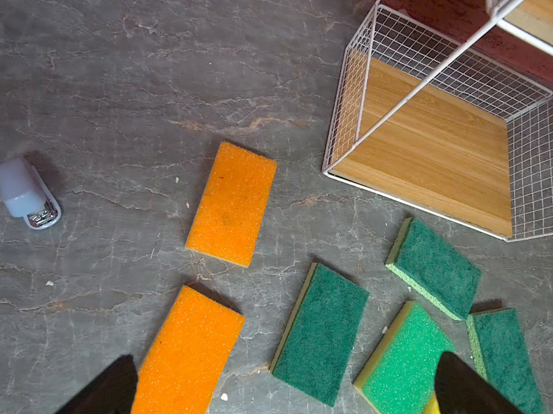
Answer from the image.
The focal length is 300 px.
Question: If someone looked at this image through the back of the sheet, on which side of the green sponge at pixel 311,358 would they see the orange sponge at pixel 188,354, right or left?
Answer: right

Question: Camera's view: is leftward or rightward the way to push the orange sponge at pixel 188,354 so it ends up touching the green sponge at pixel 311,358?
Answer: rightward

